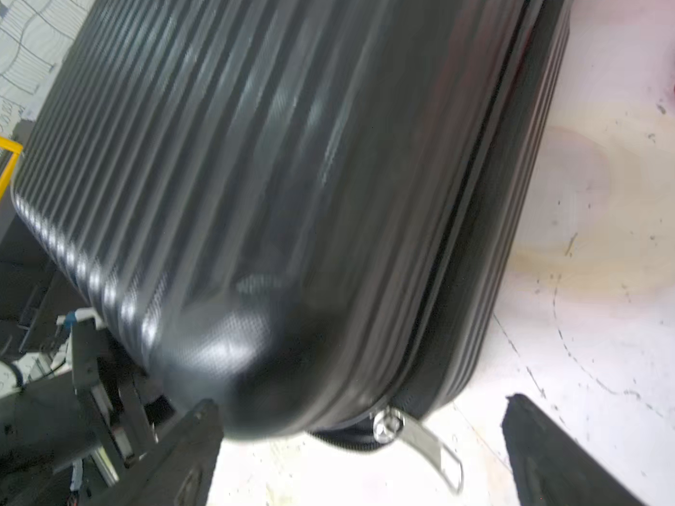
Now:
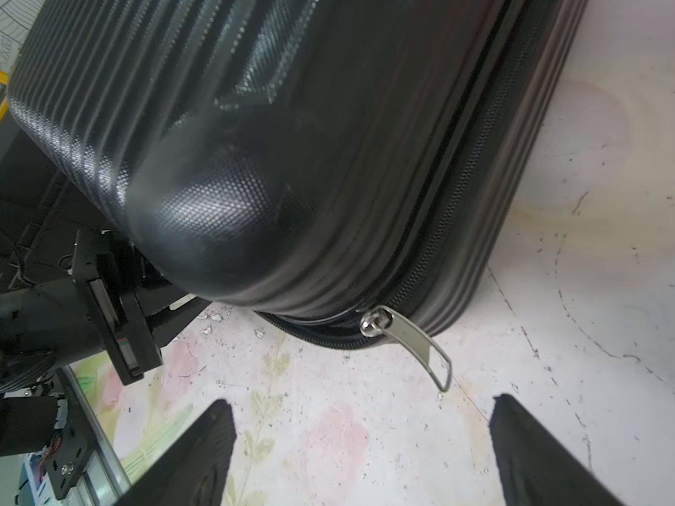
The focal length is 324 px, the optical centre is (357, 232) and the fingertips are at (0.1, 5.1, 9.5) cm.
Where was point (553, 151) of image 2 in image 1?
[542, 194]
